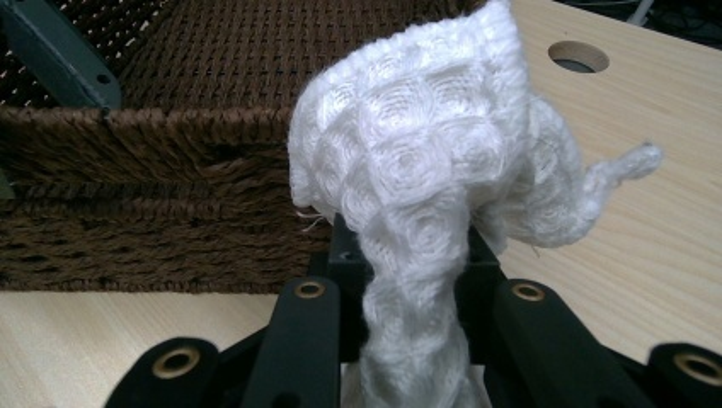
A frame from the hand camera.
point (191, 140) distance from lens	0.096 m
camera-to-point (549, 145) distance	0.074 m
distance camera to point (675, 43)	0.328 m
